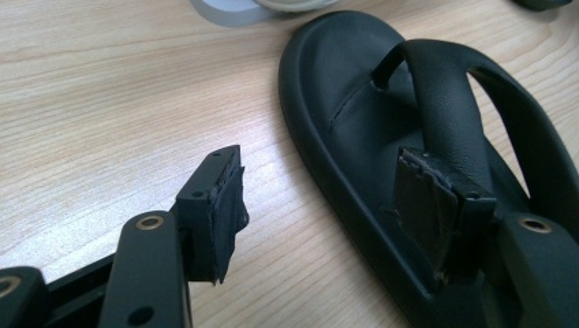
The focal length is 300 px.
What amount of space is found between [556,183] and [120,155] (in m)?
0.22

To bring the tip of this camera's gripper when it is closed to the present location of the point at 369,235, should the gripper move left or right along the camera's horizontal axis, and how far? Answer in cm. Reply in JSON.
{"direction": "right", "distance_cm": 2.8}

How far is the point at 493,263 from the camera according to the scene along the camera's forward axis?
2.70 inches

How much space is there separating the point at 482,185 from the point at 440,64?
0.06 metres

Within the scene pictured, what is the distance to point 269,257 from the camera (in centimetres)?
14.4

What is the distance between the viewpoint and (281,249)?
0.484 feet

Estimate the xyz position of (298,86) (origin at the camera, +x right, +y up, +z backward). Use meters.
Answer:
(0.005, 0.043, -0.164)

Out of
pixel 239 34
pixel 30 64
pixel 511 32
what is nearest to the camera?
pixel 30 64

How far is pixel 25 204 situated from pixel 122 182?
0.04 m

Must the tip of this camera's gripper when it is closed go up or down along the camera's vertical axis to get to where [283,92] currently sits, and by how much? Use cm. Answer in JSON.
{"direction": "up", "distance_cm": 4.3}

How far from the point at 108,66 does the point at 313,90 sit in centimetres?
11.2

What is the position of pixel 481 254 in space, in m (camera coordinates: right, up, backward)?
(0.048, -0.023, -0.073)

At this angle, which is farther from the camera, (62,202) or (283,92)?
(283,92)

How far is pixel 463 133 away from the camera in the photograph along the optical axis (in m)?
0.13

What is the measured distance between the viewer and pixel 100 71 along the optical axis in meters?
0.16

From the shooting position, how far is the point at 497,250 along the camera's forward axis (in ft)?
0.22

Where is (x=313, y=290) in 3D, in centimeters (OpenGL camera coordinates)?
(1.2, -6.1, -14.4)

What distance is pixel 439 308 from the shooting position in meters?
0.12

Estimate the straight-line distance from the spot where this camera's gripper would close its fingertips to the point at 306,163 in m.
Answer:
0.05

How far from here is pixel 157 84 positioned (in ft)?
0.53

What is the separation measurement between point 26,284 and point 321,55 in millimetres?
167

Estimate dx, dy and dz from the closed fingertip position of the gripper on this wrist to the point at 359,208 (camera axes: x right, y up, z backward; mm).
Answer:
(23, -19, -29)

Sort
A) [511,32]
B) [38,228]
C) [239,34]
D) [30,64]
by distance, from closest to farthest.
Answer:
[38,228] → [30,64] → [239,34] → [511,32]

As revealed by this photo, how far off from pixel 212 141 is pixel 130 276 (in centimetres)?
10.9

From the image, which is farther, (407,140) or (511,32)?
(511,32)

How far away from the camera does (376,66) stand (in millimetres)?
190
